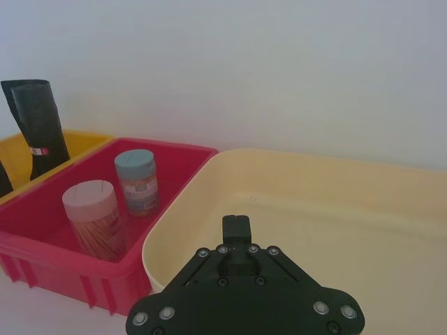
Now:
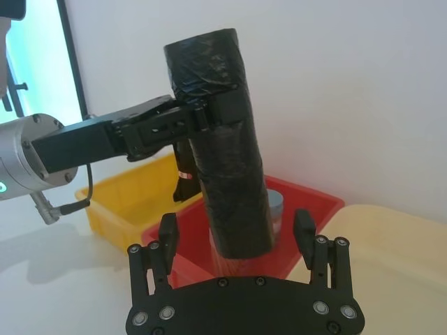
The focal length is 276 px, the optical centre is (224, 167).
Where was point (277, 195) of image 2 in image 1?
[147, 153]
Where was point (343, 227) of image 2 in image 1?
[217, 175]
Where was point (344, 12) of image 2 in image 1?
out of view
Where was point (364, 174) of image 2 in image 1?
[232, 121]
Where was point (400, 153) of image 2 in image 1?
[258, 94]
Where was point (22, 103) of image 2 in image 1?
out of view
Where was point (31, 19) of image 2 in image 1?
out of view
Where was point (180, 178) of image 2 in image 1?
[34, 156]
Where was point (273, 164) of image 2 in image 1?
[146, 127]
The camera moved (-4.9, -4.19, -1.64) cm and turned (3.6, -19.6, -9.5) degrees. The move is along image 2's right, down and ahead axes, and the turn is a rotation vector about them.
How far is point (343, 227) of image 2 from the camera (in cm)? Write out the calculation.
In image 1: (217, 175)
Lens distortion: small
Without the rotation = (217, 175) rotated by (-3.6, 19.6, 9.5) degrees = (311, 200)
Parallax in x = 311 - 343 = -32 px
Pixels from centre = 311 - 224 = 87 px
Depth = (focal length · move right - pixels from centre · move ahead) / parallax = (276 · (-4.9) - 87 · (-1.64)) / (-32) = (-1352.4 - (-142.68)) / (-32) = -1209.72 / (-32) = 37.8 cm
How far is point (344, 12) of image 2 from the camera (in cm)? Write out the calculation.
In image 1: out of view, so can't triangulate
Estimated depth ≈ 35.8 cm
